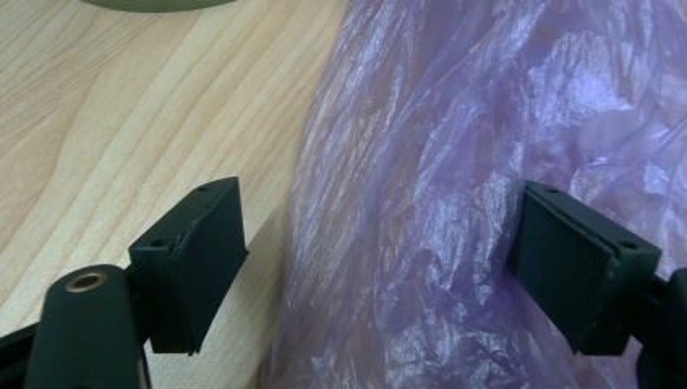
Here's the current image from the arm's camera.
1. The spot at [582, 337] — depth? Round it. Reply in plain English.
The camera sees the spot at [582, 337] at a depth of 7 centimetres.
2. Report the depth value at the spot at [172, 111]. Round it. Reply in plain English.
From the lens, the spot at [172, 111] is about 13 centimetres away.
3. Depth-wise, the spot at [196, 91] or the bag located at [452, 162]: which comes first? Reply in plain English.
Checking the spot at [196, 91] against the bag located at [452, 162], the one with less depth is the bag located at [452, 162].
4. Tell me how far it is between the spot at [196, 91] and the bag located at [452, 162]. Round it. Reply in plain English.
The spot at [196, 91] and the bag located at [452, 162] sit about 10 centimetres from each other.
